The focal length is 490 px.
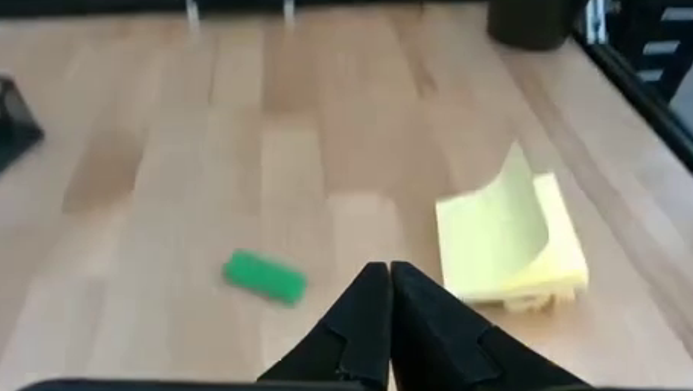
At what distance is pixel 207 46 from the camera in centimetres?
49.5

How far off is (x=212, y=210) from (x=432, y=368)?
0.291 metres

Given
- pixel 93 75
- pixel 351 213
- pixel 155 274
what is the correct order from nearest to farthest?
1. pixel 155 274
2. pixel 351 213
3. pixel 93 75

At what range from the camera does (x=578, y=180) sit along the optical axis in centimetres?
37.1

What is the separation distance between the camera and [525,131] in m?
0.411

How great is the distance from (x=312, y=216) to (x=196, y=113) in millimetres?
155

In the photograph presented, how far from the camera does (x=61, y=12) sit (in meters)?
0.532

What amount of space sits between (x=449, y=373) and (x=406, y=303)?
0.023 m

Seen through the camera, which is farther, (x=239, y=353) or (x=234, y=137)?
(x=234, y=137)

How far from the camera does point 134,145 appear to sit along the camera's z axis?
0.385 meters

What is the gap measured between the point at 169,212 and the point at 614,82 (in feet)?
1.390

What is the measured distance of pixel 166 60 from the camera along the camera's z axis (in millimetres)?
477

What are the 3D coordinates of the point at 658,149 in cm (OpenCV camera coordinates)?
(25.1, -3.7, 40.0)

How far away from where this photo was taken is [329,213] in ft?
1.114

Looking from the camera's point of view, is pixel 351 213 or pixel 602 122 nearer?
pixel 351 213

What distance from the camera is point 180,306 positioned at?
0.285 meters

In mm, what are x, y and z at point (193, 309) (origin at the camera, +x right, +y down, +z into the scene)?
(-89, 67, 284)

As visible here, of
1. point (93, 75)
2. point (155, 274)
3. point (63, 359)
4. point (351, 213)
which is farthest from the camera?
point (93, 75)

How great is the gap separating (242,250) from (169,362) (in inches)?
3.25

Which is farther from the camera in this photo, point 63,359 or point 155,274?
point 155,274

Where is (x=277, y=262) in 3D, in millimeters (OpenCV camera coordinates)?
(-44, 42, 310)

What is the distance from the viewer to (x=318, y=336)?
0.069m

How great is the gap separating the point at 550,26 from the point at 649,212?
0.219 meters
